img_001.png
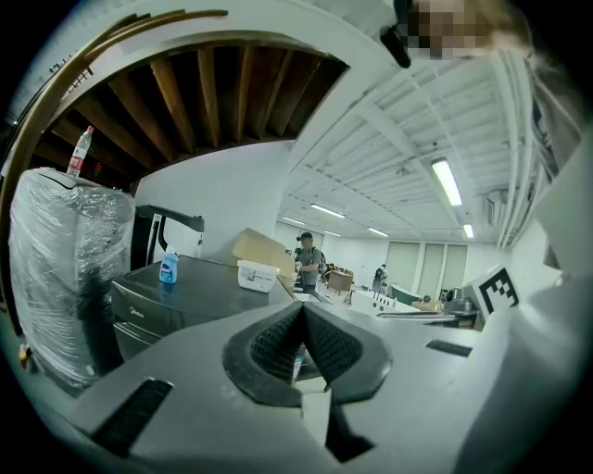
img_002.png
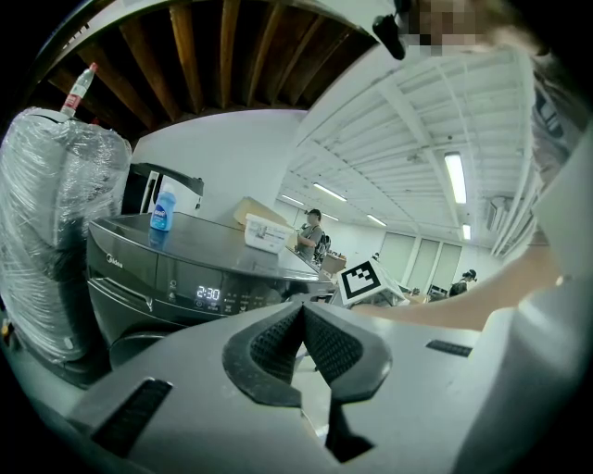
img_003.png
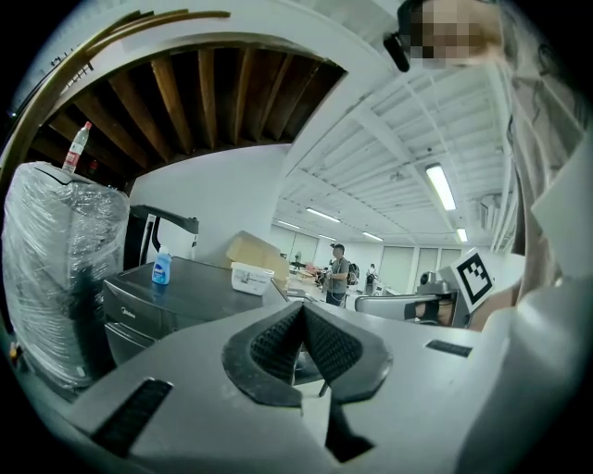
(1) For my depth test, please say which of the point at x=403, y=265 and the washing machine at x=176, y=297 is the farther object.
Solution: point at x=403, y=265
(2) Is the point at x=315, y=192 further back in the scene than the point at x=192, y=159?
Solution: yes
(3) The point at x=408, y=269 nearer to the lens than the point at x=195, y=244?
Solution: no
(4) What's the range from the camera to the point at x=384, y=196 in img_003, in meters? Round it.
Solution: 2.5
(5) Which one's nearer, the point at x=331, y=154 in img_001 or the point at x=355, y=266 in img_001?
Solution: point at x=331, y=154 in img_001
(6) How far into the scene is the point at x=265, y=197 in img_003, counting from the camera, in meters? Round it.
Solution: 1.8
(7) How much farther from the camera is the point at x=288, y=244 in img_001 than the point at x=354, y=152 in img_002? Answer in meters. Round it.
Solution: 3.6
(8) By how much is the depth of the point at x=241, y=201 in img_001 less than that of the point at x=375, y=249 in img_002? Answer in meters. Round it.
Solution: 3.2
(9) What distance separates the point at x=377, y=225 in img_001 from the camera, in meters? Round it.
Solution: 4.5
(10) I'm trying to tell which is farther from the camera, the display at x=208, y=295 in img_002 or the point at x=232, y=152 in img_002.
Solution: point at x=232, y=152 in img_002
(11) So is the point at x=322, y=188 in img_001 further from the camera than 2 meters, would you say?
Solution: yes
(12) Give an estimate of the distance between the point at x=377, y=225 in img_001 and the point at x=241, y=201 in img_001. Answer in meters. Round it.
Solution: 4.5
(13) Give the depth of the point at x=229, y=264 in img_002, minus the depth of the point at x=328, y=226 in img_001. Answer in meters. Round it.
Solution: -5.0
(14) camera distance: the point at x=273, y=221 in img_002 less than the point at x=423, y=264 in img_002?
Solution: yes
